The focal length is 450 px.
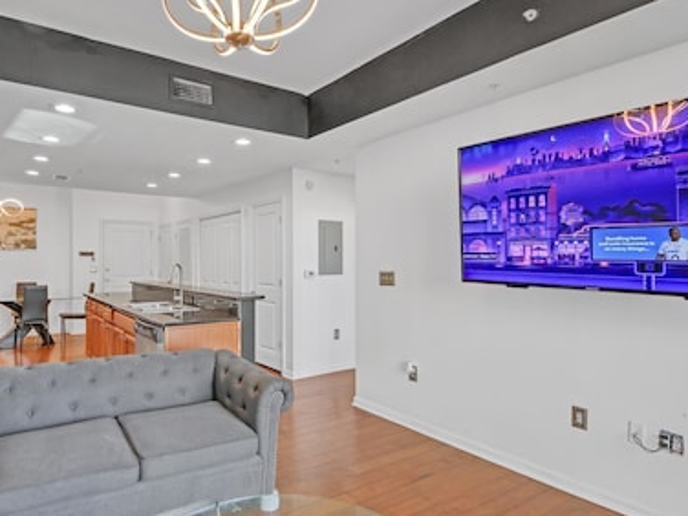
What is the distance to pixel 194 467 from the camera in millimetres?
2102

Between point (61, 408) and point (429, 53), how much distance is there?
9.85 feet

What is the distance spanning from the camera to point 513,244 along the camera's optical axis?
2.86 meters

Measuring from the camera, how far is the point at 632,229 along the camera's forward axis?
2384 millimetres

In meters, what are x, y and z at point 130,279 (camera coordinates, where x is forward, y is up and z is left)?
(8.01, -0.40, 4.03)

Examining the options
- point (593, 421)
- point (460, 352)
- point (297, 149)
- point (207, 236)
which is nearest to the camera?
point (593, 421)

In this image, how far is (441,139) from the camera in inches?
139

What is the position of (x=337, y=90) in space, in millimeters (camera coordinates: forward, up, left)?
(3589, 1323, 81)

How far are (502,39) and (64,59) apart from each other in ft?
8.42

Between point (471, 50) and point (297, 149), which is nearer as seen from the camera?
point (471, 50)

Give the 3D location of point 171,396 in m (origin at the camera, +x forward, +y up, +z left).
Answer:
(2.61, -0.83, 1.06)

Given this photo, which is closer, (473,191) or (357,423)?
(473,191)

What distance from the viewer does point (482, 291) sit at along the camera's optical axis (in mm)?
3307

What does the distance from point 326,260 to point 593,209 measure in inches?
125

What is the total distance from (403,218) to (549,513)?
216 cm

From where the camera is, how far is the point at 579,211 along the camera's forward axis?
256 centimetres

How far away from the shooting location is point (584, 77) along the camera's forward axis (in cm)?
280

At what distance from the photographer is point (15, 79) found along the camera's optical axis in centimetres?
243

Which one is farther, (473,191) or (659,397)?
(473,191)

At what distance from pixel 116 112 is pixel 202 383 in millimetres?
1958

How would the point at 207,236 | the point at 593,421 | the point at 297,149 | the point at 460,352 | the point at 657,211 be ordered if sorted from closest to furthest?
1. the point at 657,211
2. the point at 593,421
3. the point at 460,352
4. the point at 297,149
5. the point at 207,236

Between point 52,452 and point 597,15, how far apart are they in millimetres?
3174

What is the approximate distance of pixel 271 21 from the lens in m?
2.76
